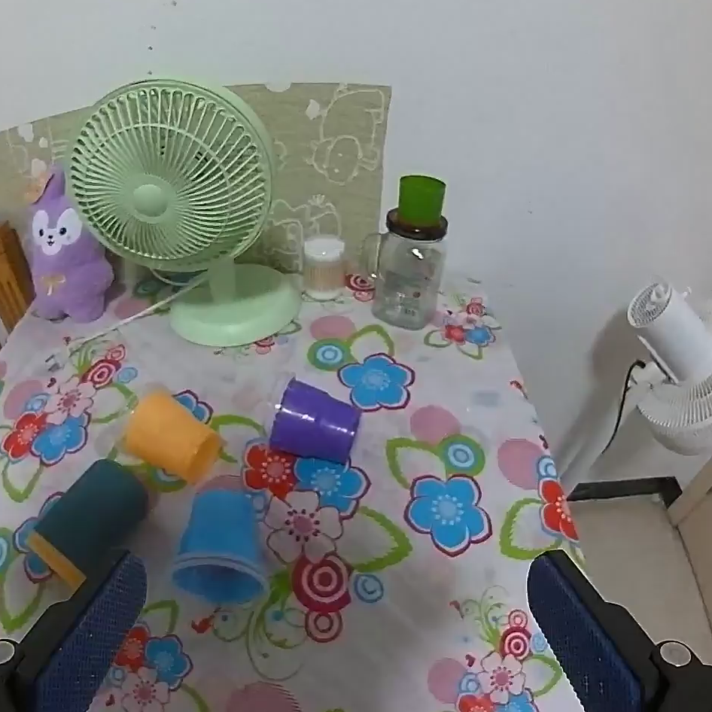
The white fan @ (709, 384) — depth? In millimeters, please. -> Approximately 539 millimeters.
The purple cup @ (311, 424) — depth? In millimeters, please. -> Approximately 394 millimeters.
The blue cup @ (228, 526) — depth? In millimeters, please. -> Approximately 324 millimeters.
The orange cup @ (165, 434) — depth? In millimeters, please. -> Approximately 383 millimeters.
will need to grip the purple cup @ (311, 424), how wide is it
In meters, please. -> Approximately 0.071 meters.
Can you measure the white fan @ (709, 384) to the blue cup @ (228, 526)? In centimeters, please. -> Approximately 69.7 centimeters.
